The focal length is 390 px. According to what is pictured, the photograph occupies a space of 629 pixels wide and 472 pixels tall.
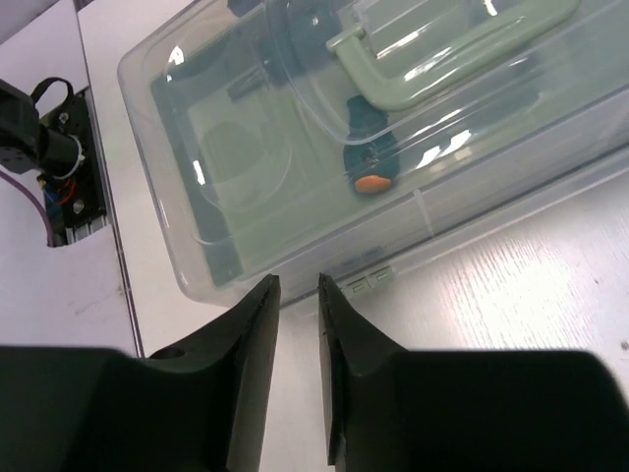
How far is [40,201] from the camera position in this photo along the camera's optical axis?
0.579m

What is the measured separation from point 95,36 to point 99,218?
302 mm

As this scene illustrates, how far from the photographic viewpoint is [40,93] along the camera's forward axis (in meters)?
0.600

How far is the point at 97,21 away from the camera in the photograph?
0.605 meters

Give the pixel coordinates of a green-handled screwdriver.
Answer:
(369, 138)

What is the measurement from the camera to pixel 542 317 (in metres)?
0.340

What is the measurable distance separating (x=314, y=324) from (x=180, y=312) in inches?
6.81

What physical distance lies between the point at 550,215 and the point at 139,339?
480 millimetres

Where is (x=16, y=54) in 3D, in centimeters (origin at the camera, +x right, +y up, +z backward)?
(-51.3, 32.2, -65.5)

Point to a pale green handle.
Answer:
(452,59)

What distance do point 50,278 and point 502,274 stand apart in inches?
23.12

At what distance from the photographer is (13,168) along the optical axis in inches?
19.09

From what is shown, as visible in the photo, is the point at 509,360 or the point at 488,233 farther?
the point at 488,233

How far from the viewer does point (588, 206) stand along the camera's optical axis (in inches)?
13.38

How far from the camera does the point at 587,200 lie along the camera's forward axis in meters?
0.341

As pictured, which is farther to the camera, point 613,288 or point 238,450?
point 613,288

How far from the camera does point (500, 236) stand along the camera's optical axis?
0.361m

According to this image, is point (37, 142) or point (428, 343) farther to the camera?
point (37, 142)

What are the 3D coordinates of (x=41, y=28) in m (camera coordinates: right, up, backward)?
(-0.461, 0.361, -0.643)
